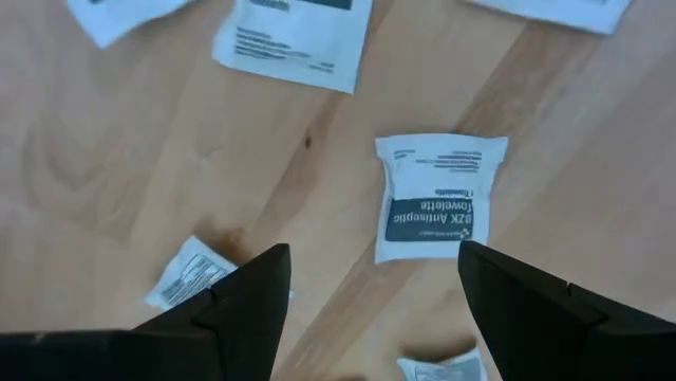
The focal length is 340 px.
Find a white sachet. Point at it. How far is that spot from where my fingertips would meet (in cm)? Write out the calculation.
Where the fingertips would meet: pixel (372, 254), depth: about 11.0 cm
White sachet: pixel (439, 165), depth: about 12.9 cm
Ahead = object depth - fingertip depth = 12.9 - 11.0 = 1.9 cm
Right of the fingertips: about 2.7 cm
Down from the fingertips: about -3.0 cm
Straight-line distance = sqrt(ahead^2 + right^2 + down^2) = sqrt(1.9^2 + 2.7^2 + (-3.0)^2) = 4.5 cm
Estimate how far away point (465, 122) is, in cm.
12.4
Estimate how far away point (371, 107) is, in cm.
12.2
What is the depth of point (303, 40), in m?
0.111
